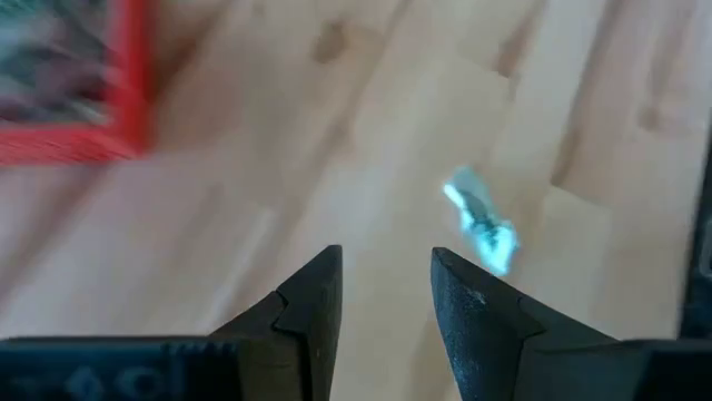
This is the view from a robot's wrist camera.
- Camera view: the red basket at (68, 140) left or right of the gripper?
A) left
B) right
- A)
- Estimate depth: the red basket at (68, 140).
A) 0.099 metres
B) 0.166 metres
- B)
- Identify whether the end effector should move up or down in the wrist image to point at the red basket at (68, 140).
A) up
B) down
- A)
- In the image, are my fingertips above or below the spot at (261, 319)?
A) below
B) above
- B)
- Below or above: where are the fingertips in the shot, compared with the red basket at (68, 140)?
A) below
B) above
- A)
